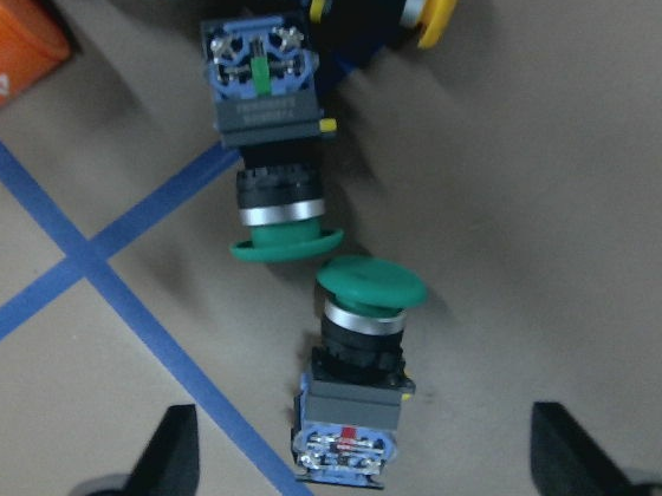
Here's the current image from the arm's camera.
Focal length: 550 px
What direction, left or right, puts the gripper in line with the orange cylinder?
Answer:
Left.
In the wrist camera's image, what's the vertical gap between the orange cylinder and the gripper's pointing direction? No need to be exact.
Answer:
107 mm up.
